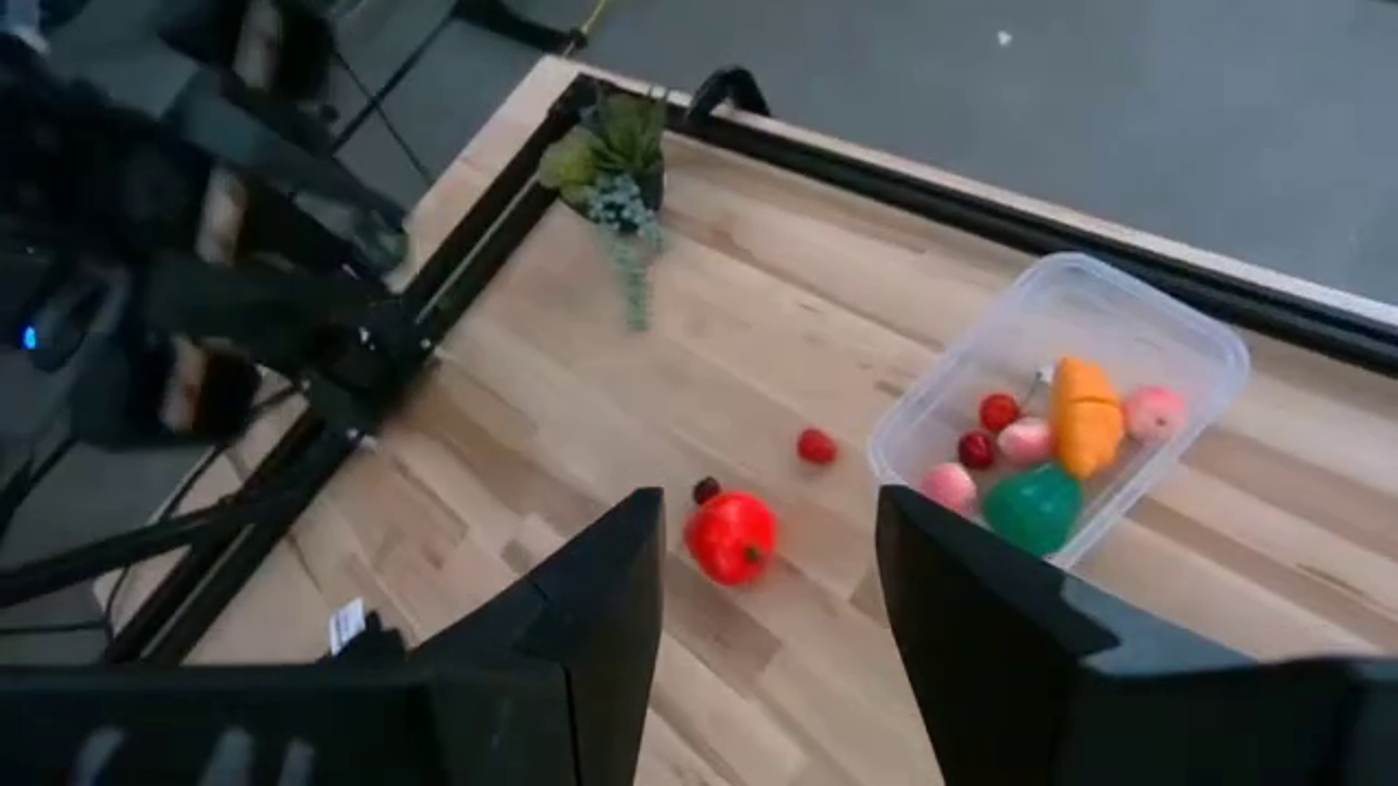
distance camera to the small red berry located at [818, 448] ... 48.1 centimeters.
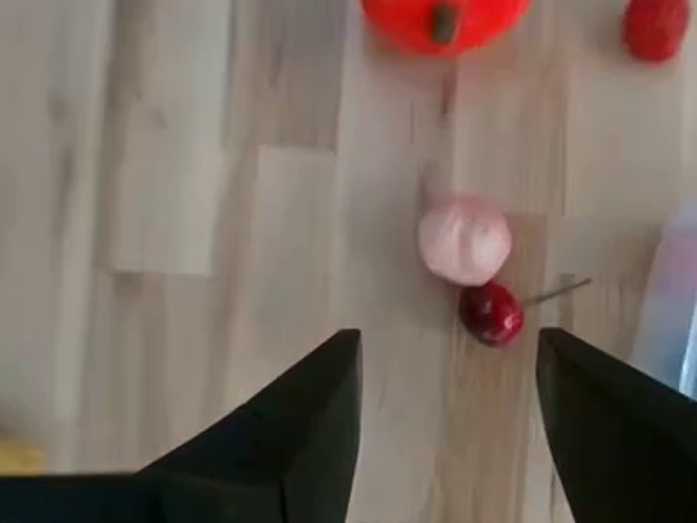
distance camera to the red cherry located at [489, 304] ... 20.2 centimeters.
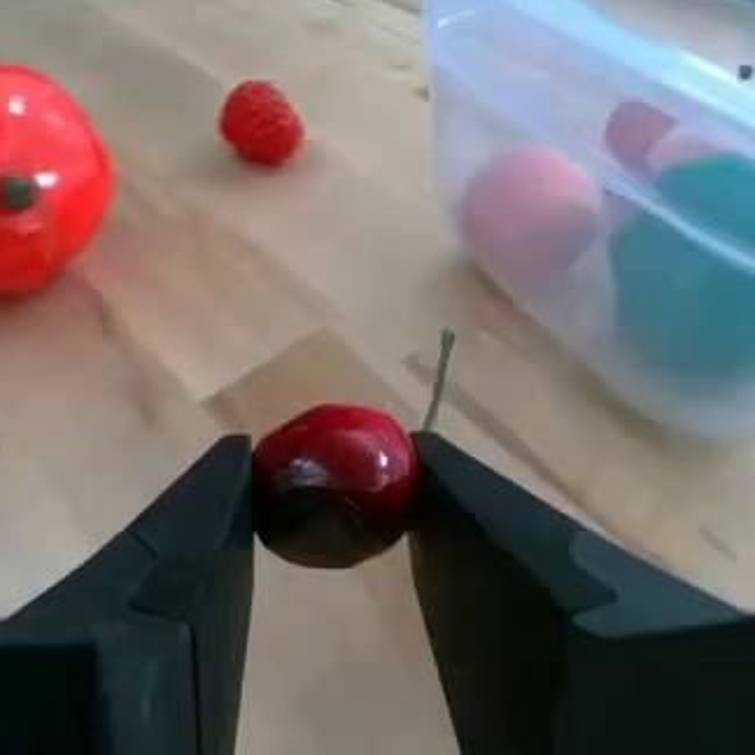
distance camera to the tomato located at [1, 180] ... 18.0 centimeters.
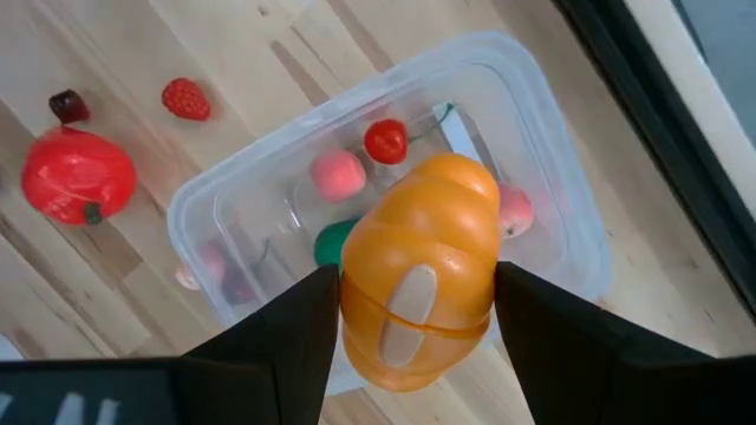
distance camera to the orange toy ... 8.9 centimeters.
